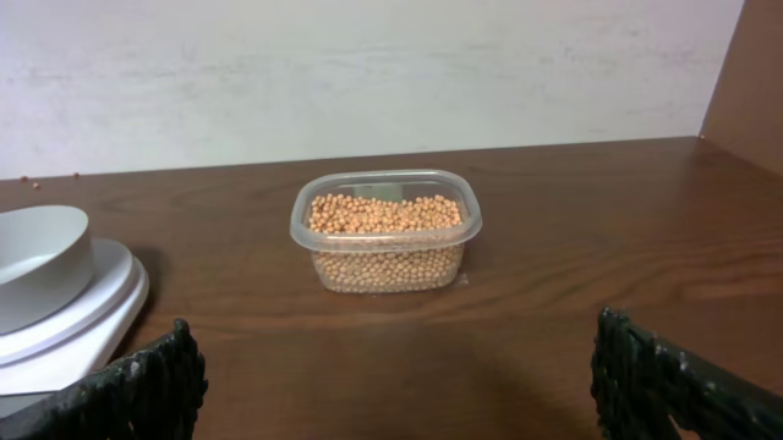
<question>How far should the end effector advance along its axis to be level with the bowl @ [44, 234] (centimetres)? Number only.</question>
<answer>22.6</answer>
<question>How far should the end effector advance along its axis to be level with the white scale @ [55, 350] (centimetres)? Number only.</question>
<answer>14.2</answer>
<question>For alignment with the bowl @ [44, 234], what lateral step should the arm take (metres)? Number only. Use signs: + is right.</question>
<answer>-0.295</answer>
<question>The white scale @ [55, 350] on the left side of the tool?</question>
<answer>yes</answer>
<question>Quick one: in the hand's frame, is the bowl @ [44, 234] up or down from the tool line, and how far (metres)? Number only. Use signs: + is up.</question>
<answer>-0.081</answer>
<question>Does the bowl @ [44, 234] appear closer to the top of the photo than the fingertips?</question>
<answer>yes</answer>
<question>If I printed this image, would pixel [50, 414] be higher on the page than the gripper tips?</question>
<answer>no</answer>
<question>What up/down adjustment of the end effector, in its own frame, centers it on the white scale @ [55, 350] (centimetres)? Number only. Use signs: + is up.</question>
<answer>-13.1</answer>
